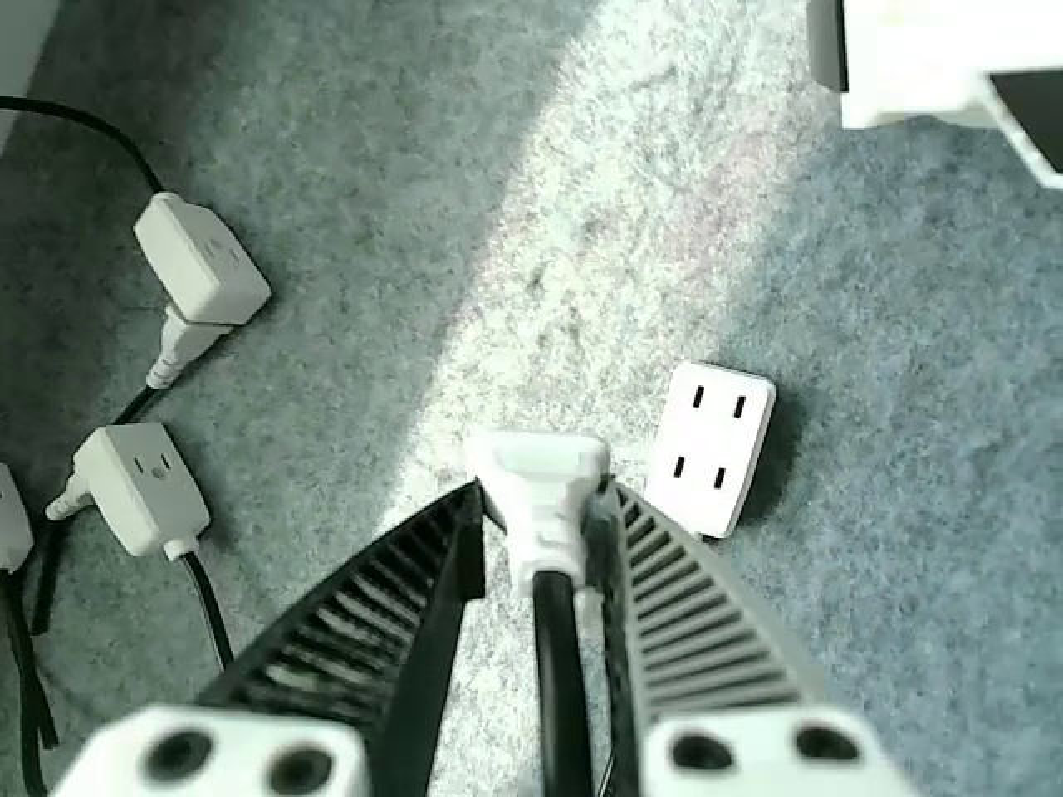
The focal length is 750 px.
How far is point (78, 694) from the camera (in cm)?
31.5
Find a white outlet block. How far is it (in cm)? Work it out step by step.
Position in the image: (713, 447)
Opposite edges: (656, 434), (756, 464)
Span in the image = sqrt((756 - 656)**2 + (464 - 434)**2) = 104 px
Physical span ~ 3.0 cm
Depth = focal length * physical span / span in the image = 750 * 3.0 / 104 = 21.6 cm
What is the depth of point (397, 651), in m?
0.091
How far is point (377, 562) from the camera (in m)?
0.106
